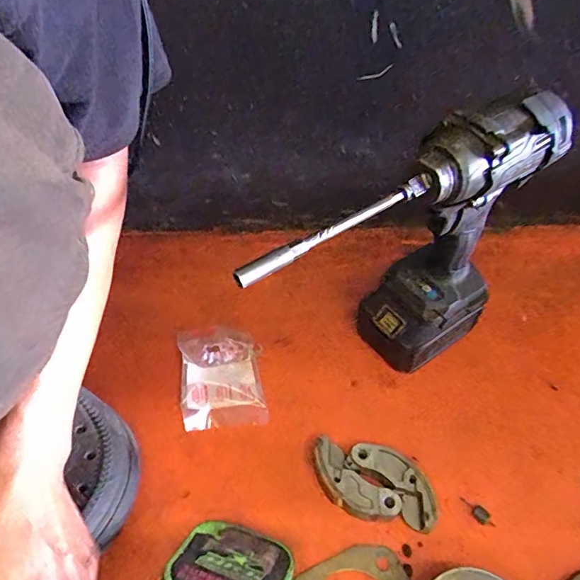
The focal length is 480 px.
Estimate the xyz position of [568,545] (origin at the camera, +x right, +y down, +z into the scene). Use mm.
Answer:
(225, 207, 385)

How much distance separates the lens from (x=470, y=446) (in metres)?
0.437

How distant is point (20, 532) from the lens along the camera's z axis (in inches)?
10.54

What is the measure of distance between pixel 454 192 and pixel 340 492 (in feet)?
0.837

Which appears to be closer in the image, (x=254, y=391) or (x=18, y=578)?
(x=18, y=578)

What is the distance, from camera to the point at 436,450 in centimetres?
43.7

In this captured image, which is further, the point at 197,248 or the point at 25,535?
the point at 197,248

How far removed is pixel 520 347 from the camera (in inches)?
20.20

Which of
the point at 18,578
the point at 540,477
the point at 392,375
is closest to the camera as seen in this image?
the point at 18,578

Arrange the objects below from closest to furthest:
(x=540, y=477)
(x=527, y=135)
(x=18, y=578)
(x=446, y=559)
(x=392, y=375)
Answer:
1. (x=18, y=578)
2. (x=527, y=135)
3. (x=446, y=559)
4. (x=540, y=477)
5. (x=392, y=375)

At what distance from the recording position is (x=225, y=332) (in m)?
0.508

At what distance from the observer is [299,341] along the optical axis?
513 millimetres

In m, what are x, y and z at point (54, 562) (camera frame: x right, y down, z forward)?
(-0.137, 0.158, 0.272)

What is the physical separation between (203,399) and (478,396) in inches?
10.65

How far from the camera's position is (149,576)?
1.202 ft

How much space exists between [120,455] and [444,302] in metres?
0.315

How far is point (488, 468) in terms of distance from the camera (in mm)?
425

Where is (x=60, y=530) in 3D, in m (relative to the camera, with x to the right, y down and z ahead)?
(-0.141, 0.147, 0.287)

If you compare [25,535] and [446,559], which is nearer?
[25,535]

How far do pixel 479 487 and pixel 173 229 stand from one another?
44.5 cm

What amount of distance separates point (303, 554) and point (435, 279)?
0.271 metres

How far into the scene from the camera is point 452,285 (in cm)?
45.6

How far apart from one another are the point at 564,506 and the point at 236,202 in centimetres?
45.3
